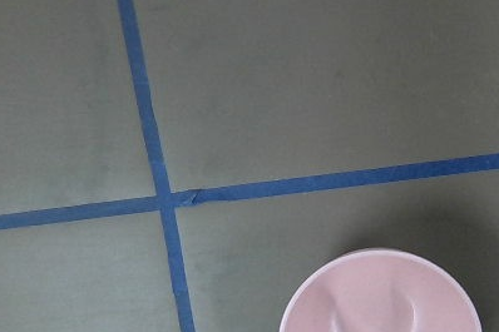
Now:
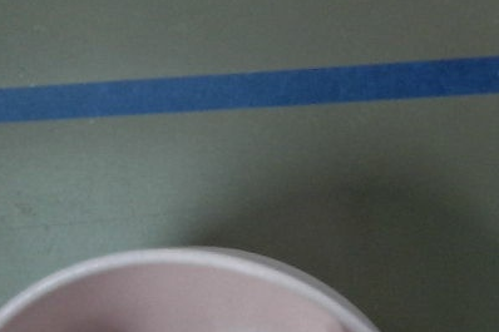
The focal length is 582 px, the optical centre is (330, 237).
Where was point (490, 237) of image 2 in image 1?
[488, 233]
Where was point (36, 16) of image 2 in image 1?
[279, 149]
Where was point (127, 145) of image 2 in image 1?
[321, 203]
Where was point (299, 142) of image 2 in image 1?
[399, 197]
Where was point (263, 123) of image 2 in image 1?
[383, 189]
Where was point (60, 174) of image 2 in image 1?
[290, 218]
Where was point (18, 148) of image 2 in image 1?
[270, 207]
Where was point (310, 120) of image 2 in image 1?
[404, 187]
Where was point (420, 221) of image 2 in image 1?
[456, 228]
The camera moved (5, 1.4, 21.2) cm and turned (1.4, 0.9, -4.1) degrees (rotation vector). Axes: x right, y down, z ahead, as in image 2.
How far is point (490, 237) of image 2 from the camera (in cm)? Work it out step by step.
In image 1: (488, 233)
Lens distortion: small
Corrected for the turn = (488, 233) rotated by (-1.4, -0.9, 4.1) degrees = (478, 258)
Parallax in y = 258 - 237 = 21 px
Pixels from centre = 258 - 237 = 21 px
Depth = (focal length × move down - pixels from centre × move ahead) / parallax = (582 × 1.4 - 21 × 21.2) / 21 = (814.8 - 445.2) / 21 = 369.6 / 21 = 17.6 cm
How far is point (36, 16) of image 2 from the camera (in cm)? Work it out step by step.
In image 1: (279, 149)
Lens distortion: small
Corrected for the turn = (279, 149) rotated by (-1.4, -0.9, 4.1) degrees = (276, 160)
Parallax in x = 276 - 36 = 240 px
Pixels from centre = 276 - 330 = -54 px
Depth = (focal length × move right - pixels from centre × move ahead) / parallax = (582 × 5 - (-54) × 21.2) / 240 = (2910 - (-1144.8)) / 240 = 4054.8 / 240 = 16.9 cm
